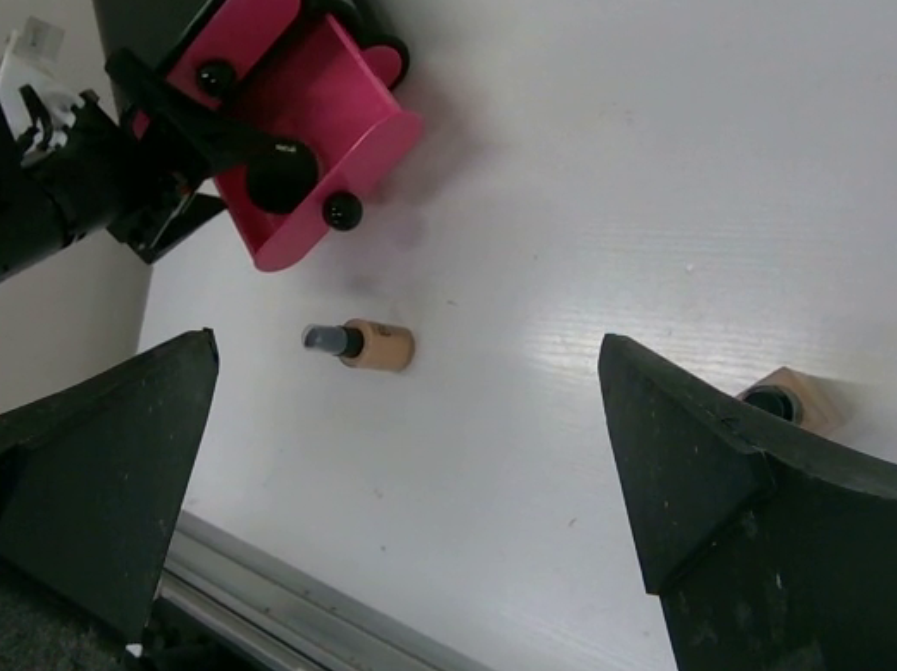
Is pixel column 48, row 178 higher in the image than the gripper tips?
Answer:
yes
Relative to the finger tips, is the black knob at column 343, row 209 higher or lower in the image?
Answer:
higher
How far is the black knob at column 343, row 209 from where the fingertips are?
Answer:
about 356 mm
